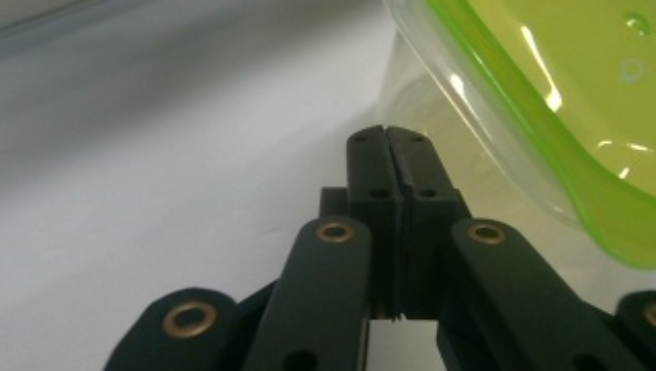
Relative to the camera, the green container at pixel [597, 93] sits at a depth of 159 millimeters.
Ranking the surface at [435, 169] and the surface at [206, 97] by depth, the farther comes out as the surface at [206, 97].
Between the surface at [13, 181] and the surface at [169, 308], the object deeper in the scene is the surface at [13, 181].
In this image, the depth of the surface at [509, 27] is roughly 164 millimeters.
